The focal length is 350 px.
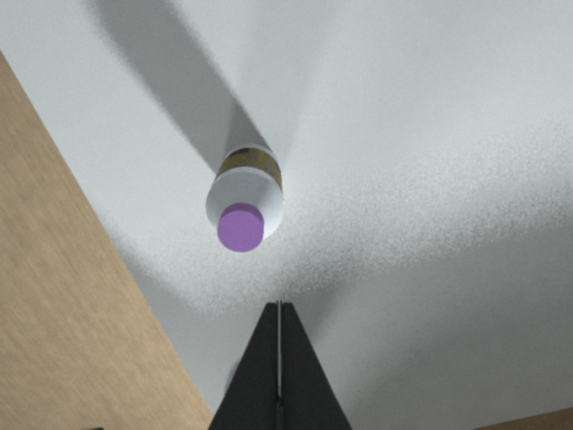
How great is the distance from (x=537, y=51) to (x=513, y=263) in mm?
215

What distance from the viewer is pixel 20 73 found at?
0.966 feet

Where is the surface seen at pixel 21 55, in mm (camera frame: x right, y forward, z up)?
(-217, 289, 130)

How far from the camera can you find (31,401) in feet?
5.476

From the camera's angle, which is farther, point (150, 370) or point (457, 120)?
point (150, 370)

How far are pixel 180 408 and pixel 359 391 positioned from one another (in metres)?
1.566

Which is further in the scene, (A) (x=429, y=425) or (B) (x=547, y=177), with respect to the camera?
(A) (x=429, y=425)

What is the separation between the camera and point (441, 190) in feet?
1.151

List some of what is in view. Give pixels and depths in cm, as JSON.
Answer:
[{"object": "bottle", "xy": [246, 198], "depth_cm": 23.6}]

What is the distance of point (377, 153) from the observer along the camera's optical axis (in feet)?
1.093

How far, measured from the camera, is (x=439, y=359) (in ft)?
1.464

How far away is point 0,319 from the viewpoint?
1466mm

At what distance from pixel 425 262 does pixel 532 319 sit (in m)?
0.165

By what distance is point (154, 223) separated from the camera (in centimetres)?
35.5

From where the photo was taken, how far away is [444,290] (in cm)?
40.2

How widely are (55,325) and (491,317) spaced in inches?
65.08

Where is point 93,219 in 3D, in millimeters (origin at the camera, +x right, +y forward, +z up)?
(-706, 1295, -18)

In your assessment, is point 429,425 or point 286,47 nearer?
point 286,47
